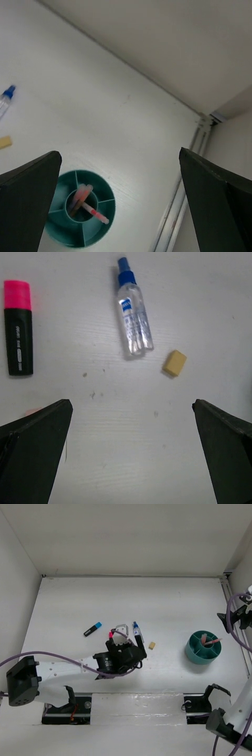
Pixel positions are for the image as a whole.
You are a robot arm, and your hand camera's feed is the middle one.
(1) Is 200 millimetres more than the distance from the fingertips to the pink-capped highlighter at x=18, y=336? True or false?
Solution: true
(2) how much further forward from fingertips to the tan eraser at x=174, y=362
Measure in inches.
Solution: 4.7 inches
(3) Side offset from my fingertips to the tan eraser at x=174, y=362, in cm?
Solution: 5.4 centimetres to the right
